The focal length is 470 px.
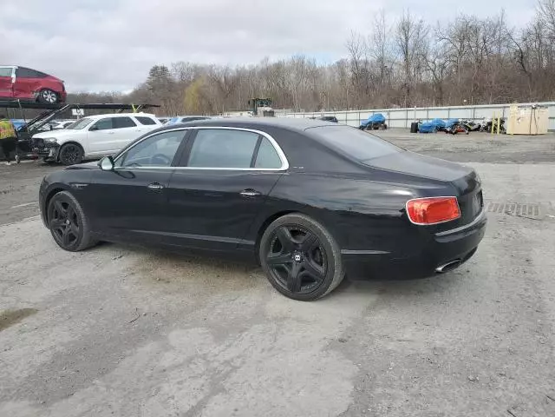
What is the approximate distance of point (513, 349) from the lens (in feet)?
10.2

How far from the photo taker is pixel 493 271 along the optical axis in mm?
4555

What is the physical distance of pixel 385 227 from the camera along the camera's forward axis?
11.5 feet

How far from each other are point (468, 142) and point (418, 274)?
25.3 m

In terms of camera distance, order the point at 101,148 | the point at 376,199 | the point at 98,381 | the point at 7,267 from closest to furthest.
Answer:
the point at 98,381, the point at 376,199, the point at 7,267, the point at 101,148

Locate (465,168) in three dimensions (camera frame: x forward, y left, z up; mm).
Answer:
(4266, -1712, 368)

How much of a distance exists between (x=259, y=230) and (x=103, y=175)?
2.13m

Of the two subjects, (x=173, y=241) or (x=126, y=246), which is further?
(x=126, y=246)

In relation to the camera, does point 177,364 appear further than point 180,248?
No

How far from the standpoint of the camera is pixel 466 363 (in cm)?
296

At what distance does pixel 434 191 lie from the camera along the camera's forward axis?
11.5 feet

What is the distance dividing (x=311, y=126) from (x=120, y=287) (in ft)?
7.78

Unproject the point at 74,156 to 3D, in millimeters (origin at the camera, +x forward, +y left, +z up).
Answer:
(16375, 7120, 1807)

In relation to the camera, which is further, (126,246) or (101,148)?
(101,148)

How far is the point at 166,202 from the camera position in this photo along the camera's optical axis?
4547mm

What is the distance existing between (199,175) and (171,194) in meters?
0.35

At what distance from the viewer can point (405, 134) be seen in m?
38.2

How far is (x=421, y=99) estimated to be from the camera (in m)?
62.9

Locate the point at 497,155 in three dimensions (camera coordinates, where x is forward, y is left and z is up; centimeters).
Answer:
(1780, -836, 203)

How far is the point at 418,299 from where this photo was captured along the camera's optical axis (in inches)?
156

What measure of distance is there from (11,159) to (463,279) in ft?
63.3

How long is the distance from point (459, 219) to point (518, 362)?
1115 mm

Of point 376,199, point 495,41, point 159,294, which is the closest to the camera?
point 376,199
